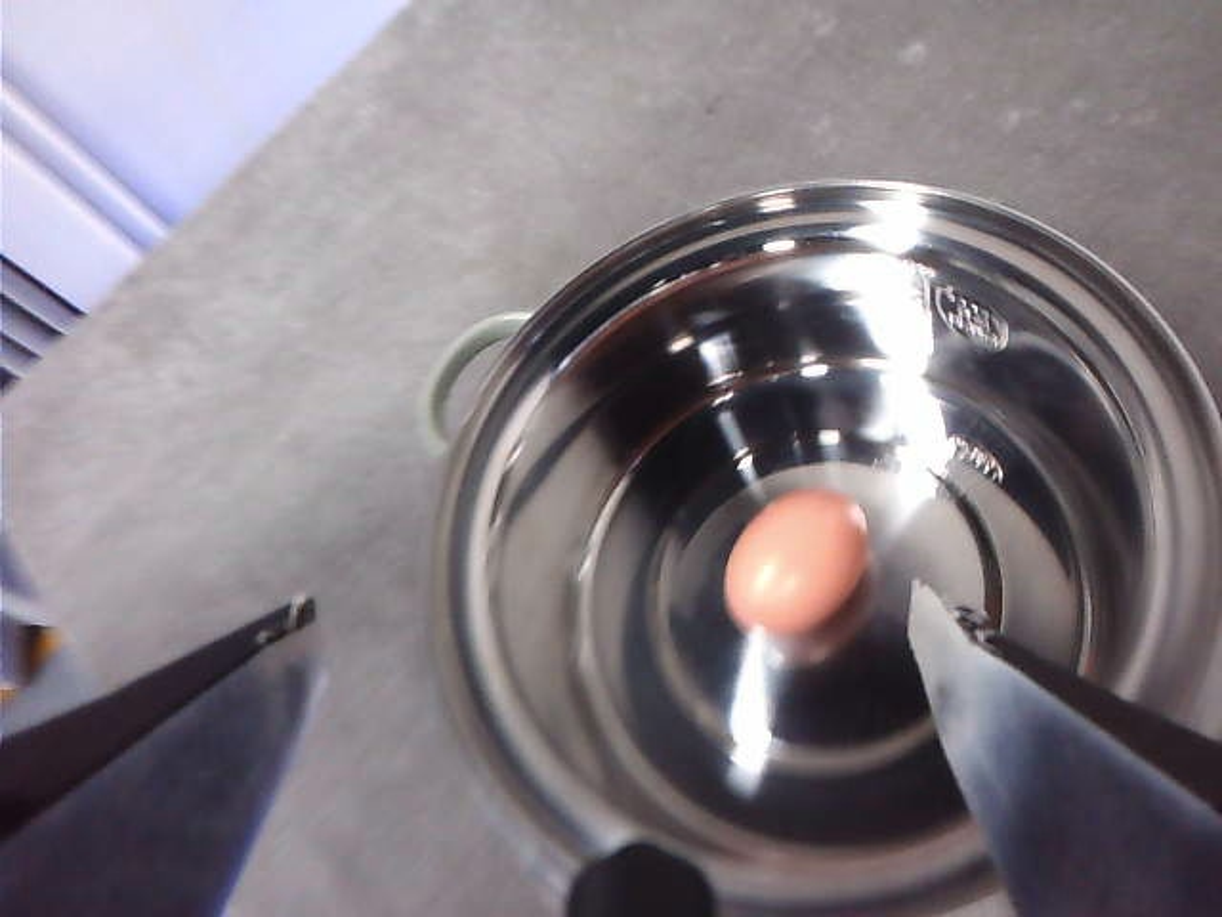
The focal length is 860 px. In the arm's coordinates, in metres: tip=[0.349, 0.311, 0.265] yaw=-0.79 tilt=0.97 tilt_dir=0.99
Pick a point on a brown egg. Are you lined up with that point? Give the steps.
Brown egg: pixel (800, 558)
Where the gripper would land if lowered vertically: (805, 853)
Gap right in the picture ≈ 0.017 m
Gap up in the picture ≈ 0.080 m
Picture right, in the arm's axes = (cos(yaw), sin(yaw)) = (cos(-0.79), sin(-0.79)) = (0.704, -0.710)
Picture up, in the arm's axes = (-sin(yaw), cos(yaw)) = (0.710, 0.704)
Move = gap right × picture right + gap up × picture up = 0.017 × (0.704, -0.710) + 0.080 × (0.710, 0.704) = (0.069, 0.044) m
Goal = tip + move = (0.349, 0.311) + (0.069, 0.044) = (0.418, 0.355) m
Length of the move = √(0.069² + 0.044²) = 0.082 m
Lined up (within 0.02 m)? 0.082 ≥ 0.02, so no
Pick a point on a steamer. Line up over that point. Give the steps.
Steamer: pixel (575, 344)
Where the gripper would land if lowered vertically: (805, 853)
Gap right in the picture ≈ -0.052 m
Gap up in the picture ≈ 0.156 m
Picture right, in the arm's axes = (cos(yaw), sin(yaw)) = (cos(-0.79), sin(-0.79)) = (0.704, -0.710)
Picture up, in the arm's axes = (-sin(yaw), cos(yaw)) = (0.710, 0.704)
Move = gap right × picture right + gap up × picture up = -0.052 × (0.704, -0.710) + 0.156 × (0.710, 0.704) = (0.074, 0.147) m
Goal = tip + move = (0.349, 0.311) + (0.074, 0.147) = (0.423, 0.458) m
Length of the move = √(0.074² + 0.147²) = 0.165 m
Already lined up (within 0.02 m)? 0.165 ≥ 0.02, so no
